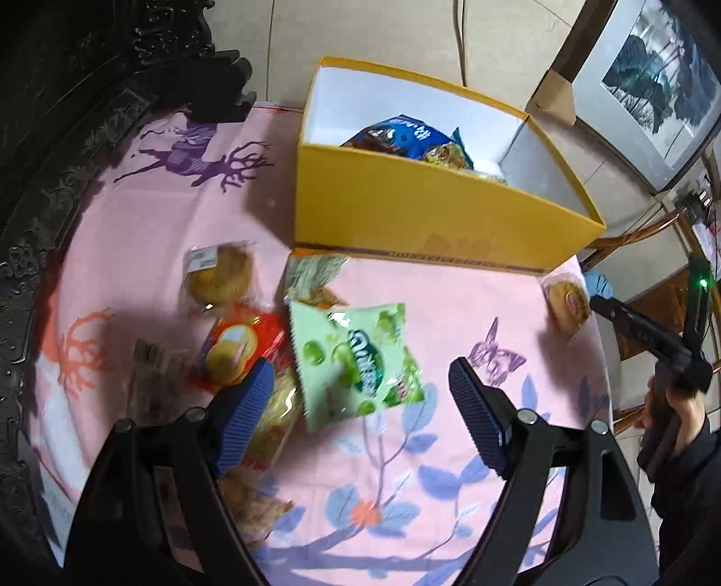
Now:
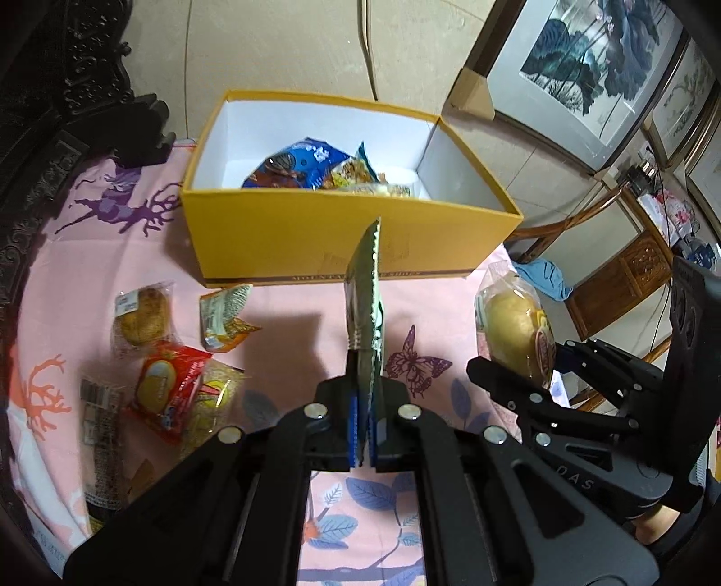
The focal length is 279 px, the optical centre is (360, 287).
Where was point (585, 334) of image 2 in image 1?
[625, 353]
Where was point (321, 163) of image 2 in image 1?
[422, 141]
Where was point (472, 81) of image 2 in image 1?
[558, 84]
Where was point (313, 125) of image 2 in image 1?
[410, 103]
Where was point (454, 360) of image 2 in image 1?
[529, 357]
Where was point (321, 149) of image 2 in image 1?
[422, 128]
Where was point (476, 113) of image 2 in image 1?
[558, 116]
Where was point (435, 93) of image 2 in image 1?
[521, 90]
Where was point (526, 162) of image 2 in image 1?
[594, 172]
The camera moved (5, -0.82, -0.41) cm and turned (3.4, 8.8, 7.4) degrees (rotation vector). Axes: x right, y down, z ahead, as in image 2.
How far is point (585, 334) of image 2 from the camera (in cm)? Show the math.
Match in image 1: (625, 353)
Lens distortion: too large to triangulate
Estimated depth: about 72.8 cm
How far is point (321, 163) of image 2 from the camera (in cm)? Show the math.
Match in image 1: (422, 141)
Lens distortion: too large to triangulate
Estimated depth: about 29.3 cm
